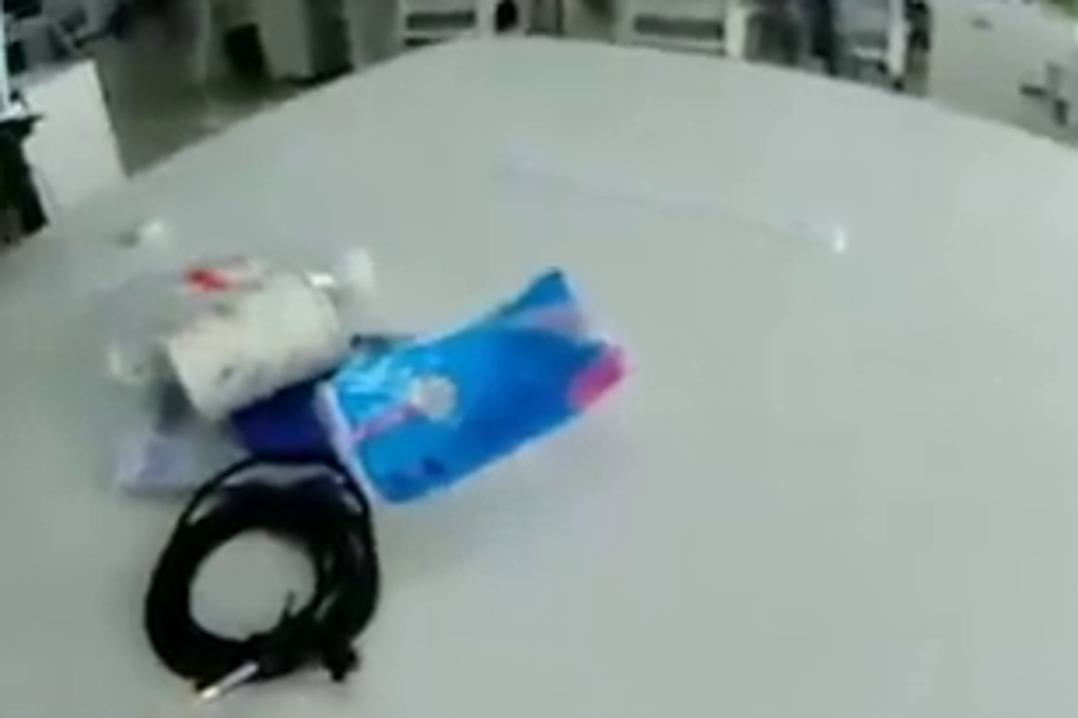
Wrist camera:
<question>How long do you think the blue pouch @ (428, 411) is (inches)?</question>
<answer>5.1 in</answer>
